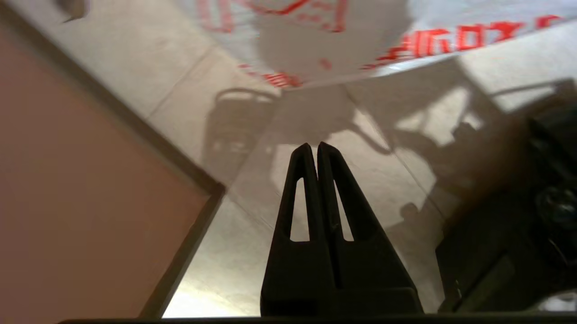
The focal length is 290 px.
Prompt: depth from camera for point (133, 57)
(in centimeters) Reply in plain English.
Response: Roughly 42.3 cm.

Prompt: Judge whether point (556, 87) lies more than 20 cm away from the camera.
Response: yes

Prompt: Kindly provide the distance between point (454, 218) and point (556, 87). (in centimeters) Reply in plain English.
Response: About 23.9 cm.

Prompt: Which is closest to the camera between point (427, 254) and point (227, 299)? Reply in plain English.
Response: Going with point (427, 254).

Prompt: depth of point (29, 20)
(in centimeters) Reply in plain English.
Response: About 41.2 cm.

